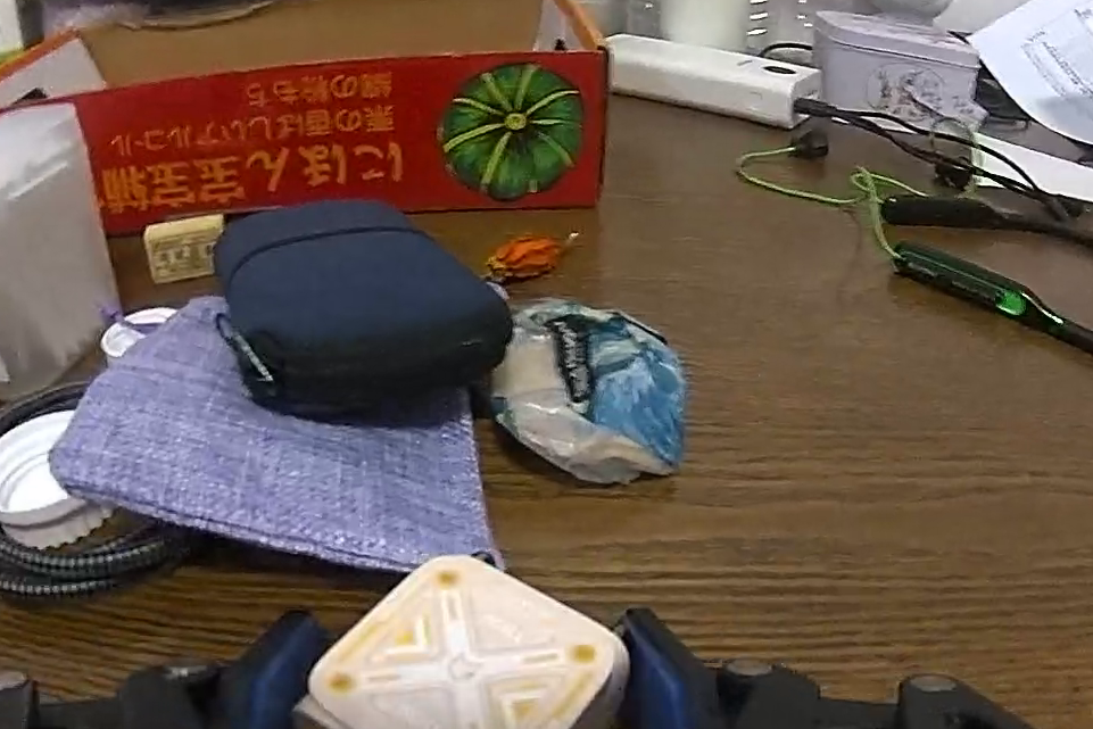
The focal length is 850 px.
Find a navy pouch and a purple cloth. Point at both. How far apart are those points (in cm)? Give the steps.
Navy pouch: pixel (350, 313), depth ≈ 20.5 cm
Purple cloth: pixel (167, 436), depth ≈ 18.1 cm
Difference in the image plane ≈ 4.9 cm
Depth difference = 20.5 - 18.1 = 2.4 cm
Distance = sqrt(difference in the image plane^2 + depth difference^2) = sqrt(4.9^2 + 2.4^2) = 5.5 cm
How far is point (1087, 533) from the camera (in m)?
0.189
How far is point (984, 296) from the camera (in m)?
0.282
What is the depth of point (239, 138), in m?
0.331
